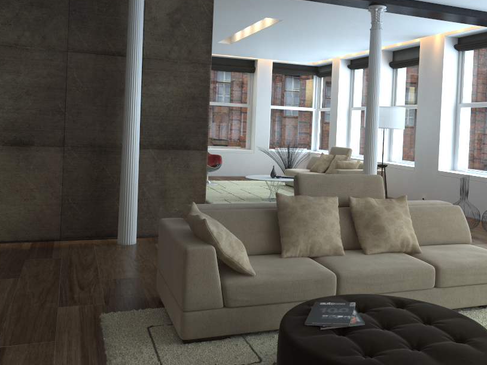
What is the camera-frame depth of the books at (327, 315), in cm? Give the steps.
Edge pixels: (308, 314), (352, 314)
Physical size across the line of sight ~ 22.2 cm
Size in pixels = 352 - 308 = 44 px
Focal length ~ 530 px
Distance from the camera = focal length * physical size / size in pixels = 530 * 22.2 / 44 = 267.4 cm
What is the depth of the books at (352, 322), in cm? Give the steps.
Edge pixels: (308, 318), (360, 315)
Physical size across the line of sight ~ 26.4 cm
Size in pixels = sqrt((360 - 308)**2 + (318 - 315)**2) = 52 px
Distance from the camera = focal length * physical size / size in pixels = 530 * 26.4 / 52 = 269.1 cm
